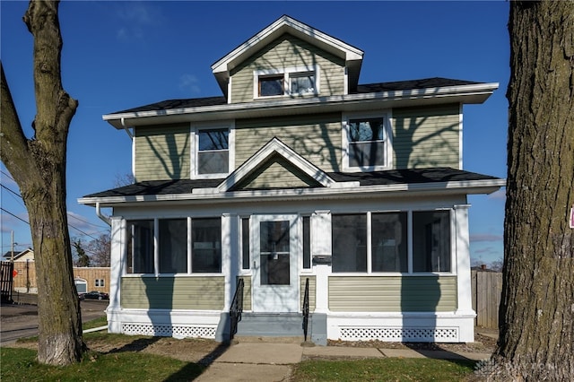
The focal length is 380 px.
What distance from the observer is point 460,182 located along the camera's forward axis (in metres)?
7.86

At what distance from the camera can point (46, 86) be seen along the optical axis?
241 inches

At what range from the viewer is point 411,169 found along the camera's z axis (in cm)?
946

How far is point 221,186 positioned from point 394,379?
5346 mm

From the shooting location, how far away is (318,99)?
9500 millimetres

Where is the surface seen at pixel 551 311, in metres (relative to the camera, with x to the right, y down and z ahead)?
(2.71, 1.24, 3.90)

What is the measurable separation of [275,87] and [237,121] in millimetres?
1450

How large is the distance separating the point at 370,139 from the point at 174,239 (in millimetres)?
5645

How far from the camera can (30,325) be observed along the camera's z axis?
38.9 ft

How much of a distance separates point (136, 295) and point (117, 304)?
551 mm

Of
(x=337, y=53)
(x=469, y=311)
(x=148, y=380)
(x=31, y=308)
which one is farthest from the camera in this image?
(x=31, y=308)

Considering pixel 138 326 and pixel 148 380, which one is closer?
pixel 148 380

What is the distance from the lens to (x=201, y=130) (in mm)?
10547

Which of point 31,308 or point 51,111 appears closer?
point 51,111

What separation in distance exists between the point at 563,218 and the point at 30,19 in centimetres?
791

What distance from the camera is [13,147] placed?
579 cm

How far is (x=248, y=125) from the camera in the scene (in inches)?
405

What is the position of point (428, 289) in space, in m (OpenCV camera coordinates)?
(3.12, 2.17, 8.40)

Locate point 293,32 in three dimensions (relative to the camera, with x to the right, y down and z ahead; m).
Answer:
(0.18, -4.28, 10.28)

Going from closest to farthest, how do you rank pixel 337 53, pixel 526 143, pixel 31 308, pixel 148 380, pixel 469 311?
pixel 526 143
pixel 148 380
pixel 469 311
pixel 337 53
pixel 31 308

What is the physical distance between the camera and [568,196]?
390 centimetres

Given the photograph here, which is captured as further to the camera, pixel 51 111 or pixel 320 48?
pixel 320 48

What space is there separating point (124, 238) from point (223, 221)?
260cm
